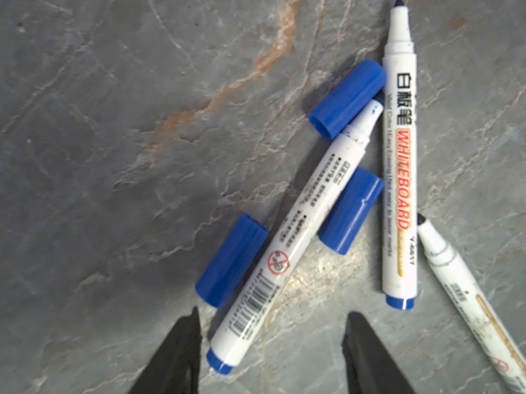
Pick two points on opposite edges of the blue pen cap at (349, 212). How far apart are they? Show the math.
Real size ≈ 3.4 cm
Endpoints: (330, 247), (372, 174)
Apparent size = √((372 - 330)² + (247 - 174)²) = 84 px
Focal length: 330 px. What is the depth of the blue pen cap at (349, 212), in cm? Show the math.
Depth = focal length × real size / apparent size = 330 × 3.4 / 84 = 13.4 cm
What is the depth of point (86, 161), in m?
0.13
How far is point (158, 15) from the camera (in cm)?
13.4
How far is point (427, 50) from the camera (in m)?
0.15
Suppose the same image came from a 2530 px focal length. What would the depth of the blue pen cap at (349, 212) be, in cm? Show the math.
Depth = focal length × real size / apparent size = 2530 × 3.4 / 84 = 102.4 cm
